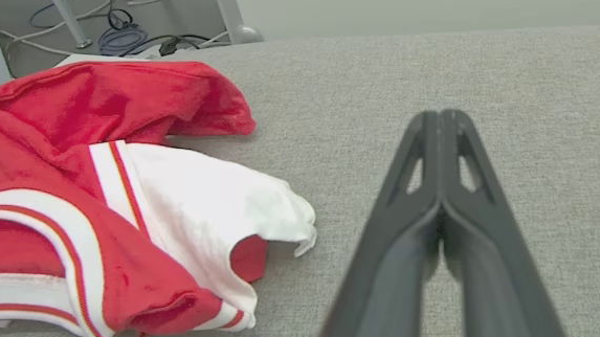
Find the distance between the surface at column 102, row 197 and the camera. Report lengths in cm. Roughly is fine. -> 31 centimetres.
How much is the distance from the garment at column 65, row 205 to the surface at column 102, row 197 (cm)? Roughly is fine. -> ~2 centimetres
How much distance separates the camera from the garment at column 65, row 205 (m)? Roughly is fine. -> Depth: 0.30 metres.
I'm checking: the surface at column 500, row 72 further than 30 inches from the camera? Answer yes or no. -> No.
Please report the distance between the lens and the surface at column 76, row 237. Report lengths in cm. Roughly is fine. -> Estimated at 28 centimetres.
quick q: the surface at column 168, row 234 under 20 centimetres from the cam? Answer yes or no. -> No.
